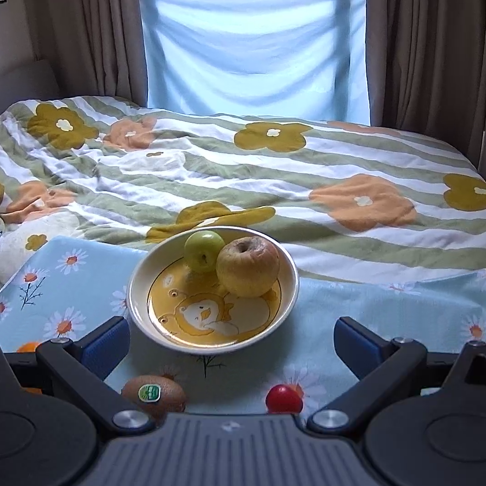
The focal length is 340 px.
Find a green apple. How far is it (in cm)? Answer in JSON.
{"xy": [203, 246], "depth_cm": 42.0}
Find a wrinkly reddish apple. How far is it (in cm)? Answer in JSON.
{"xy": [248, 265], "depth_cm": 36.6}
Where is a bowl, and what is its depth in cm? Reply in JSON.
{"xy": [165, 296], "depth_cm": 41.8}
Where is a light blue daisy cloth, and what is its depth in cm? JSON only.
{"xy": [71, 285], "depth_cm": 45.3}
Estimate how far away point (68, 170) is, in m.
1.142
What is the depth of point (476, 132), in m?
1.119
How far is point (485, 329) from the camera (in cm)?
32.6
